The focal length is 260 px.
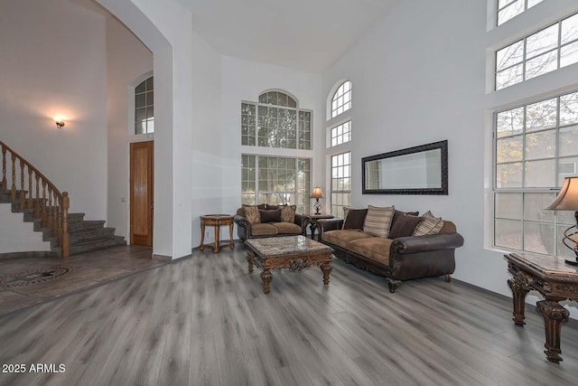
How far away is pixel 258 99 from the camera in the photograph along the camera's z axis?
6840 mm

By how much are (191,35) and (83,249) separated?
4.65 meters

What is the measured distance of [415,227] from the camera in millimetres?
3717

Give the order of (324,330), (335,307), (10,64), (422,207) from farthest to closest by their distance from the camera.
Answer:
(10,64), (422,207), (335,307), (324,330)

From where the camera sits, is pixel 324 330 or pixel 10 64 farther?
pixel 10 64

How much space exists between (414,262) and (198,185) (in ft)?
14.3

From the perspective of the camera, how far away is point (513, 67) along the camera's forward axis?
9.93 feet

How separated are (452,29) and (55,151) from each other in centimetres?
786

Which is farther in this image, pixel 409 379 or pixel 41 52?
pixel 41 52

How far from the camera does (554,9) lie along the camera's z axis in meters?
2.58

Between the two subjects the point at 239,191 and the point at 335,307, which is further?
the point at 239,191

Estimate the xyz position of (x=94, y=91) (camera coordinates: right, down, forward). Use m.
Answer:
(-4.56, -2.37, 6.05)

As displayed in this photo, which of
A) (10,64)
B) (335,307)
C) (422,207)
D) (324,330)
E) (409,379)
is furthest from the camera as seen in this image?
(10,64)

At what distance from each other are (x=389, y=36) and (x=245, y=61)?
138 inches

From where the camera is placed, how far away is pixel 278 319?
8.13 ft

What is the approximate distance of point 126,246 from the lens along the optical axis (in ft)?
18.7

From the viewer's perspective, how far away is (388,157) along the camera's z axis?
481 cm

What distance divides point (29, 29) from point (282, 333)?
7.90 meters

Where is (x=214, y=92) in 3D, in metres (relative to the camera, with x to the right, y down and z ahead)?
(-1.74, -2.34, 6.03)

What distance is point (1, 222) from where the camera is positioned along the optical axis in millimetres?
4672

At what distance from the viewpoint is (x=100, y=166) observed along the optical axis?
239 inches

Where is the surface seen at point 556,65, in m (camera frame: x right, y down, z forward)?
(2.75, -1.31, 2.65)

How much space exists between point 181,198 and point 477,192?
4.52 metres
